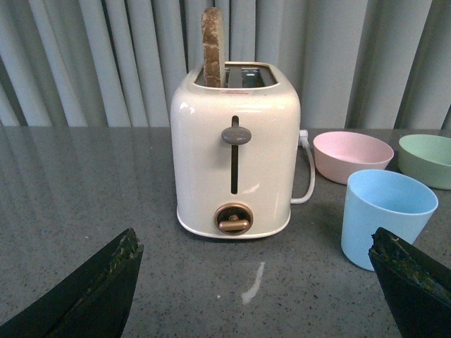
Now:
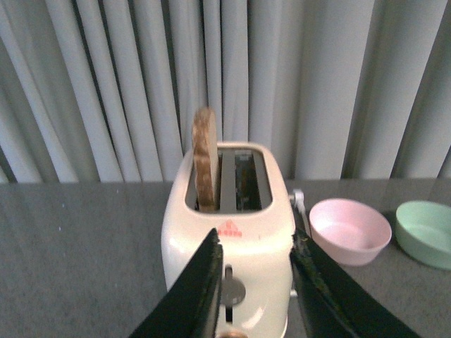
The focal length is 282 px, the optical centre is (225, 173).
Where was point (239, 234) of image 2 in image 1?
[246, 93]
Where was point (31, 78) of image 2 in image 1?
[44, 12]
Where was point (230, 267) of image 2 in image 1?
[236, 117]
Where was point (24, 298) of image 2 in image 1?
[36, 202]
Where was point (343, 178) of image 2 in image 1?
[347, 128]
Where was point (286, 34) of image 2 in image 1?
out of view
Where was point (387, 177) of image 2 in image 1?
[391, 128]
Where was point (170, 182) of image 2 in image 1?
hidden
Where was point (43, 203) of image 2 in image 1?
[53, 140]
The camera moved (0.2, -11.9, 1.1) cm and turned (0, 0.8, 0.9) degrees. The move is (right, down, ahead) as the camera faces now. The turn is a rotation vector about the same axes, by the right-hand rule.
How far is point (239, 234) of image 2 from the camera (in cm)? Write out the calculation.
In image 1: (246, 93)
Lens distortion: small
Without the rotation = (246, 93) rotated by (0, -0.8, -0.9) degrees = (241, 93)
Parallax in y = 93 - 234 = -141 px
Pixels from centre = 93 - 173 = -80 px
Depth = (focal length * move down - pixels from centre * move ahead) / parallax = (282 * (-11.9) - (-80) * 1.1) / (-141) = (-3355.8 - (-88)) / (-141) = -3267.8 / (-141) = 23.2 cm
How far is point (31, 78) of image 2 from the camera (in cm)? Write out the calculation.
In image 1: (44, 12)
Lens distortion: small
Without the rotation = (44, 12) rotated by (0, -0.8, -0.9) degrees = (36, 13)
Parallax in y = 13 - 78 = -65 px
Pixels from centre = 13 - 173 = -160 px
Depth = (focal length * move down - pixels from centre * move ahead) / parallax = (282 * (-11.9) - (-160) * 1.1) / (-65) = (-3355.8 - (-176)) / (-65) = -3179.8 / (-65) = 48.9 cm
